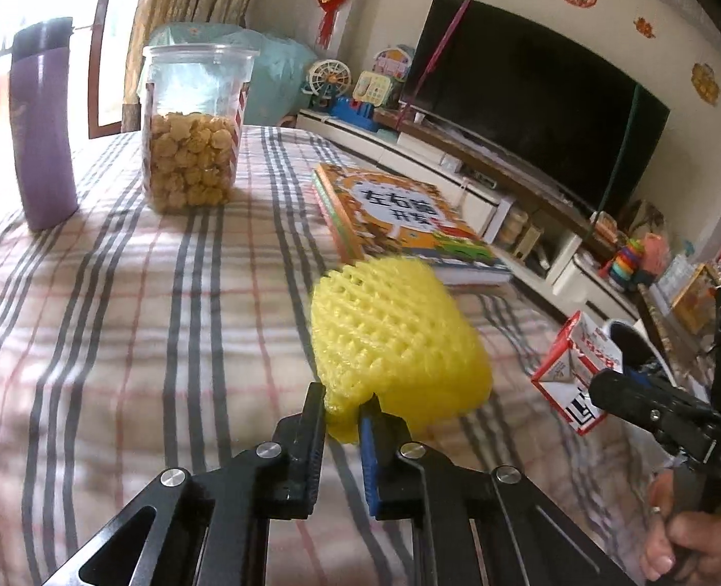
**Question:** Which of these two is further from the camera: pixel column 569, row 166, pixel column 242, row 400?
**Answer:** Pixel column 569, row 166 is further.

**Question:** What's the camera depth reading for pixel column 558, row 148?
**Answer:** Looks like 42.9in.

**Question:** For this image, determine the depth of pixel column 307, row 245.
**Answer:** Approximately 10.0in.

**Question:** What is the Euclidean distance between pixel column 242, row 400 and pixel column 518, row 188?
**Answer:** It's about 53.1in.

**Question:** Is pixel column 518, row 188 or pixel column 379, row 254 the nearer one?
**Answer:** Pixel column 379, row 254 is closer.

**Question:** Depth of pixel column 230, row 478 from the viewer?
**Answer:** Looks like 2.4in.

